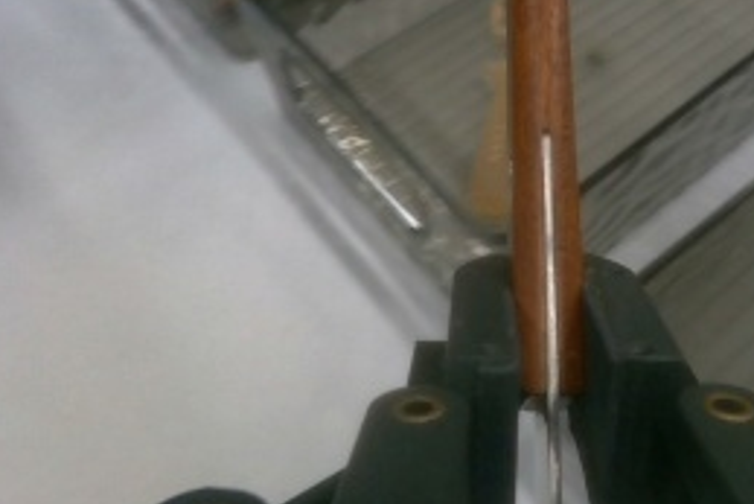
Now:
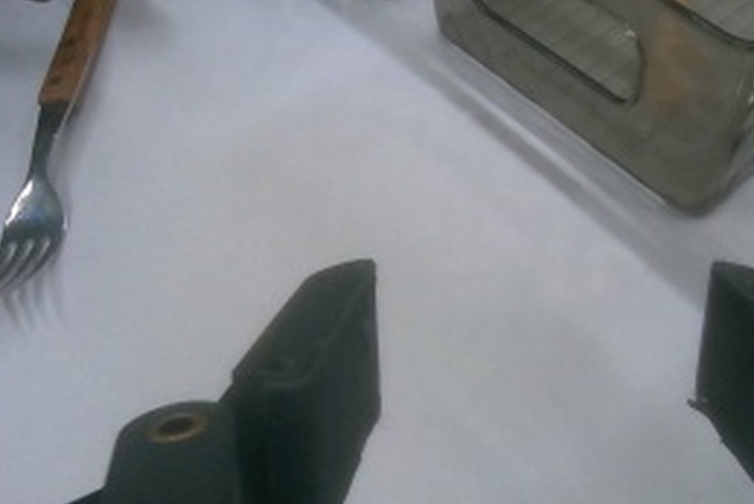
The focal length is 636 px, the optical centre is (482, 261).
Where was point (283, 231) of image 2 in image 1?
[98, 330]
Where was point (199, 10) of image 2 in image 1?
[41, 60]
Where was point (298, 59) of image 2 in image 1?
[136, 130]
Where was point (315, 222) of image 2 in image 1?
[131, 321]
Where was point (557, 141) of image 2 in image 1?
[378, 243]
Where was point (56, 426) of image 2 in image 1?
out of view
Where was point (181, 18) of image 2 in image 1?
[21, 70]
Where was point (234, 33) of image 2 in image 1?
[74, 92]
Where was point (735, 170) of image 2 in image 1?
hidden
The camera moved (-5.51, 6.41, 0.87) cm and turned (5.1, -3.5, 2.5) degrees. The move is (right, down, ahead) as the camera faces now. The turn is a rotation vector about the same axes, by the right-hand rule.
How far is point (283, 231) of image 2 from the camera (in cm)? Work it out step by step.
Match in image 1: (98, 330)
Lens distortion: small
Corrected for the turn = (98, 330) rotated by (-5.1, 3.5, -2.5) degrees = (149, 400)
Disparity in y = 400 - 231 = 169 px
Pixels from centre = 400 - 261 = 139 px
Depth = (focal length · move down - pixels from centre · move ahead) / disparity = (636 · 6.41 - 139 · 0.87) / 169 = (4076.76 - 120.93) / 169 = 3955.83 / 169 = 23.4 cm
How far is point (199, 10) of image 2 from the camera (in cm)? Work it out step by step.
Match in image 1: (41, 60)
Lens distortion: small
Corrected for the turn = (41, 60) rotated by (-5.1, 3.5, -2.5) degrees = (98, 144)
Disparity in y = 144 - 10 = 134 px
Pixels from centre = 144 - 261 = -117 px
Depth = (focal length · move down - pixels from centre · move ahead) / disparity = (636 · 6.41 - (-117) · 0.87) / 134 = (4076.76 - (-101.79)) / 134 = 4178.55 / 134 = 31.2 cm
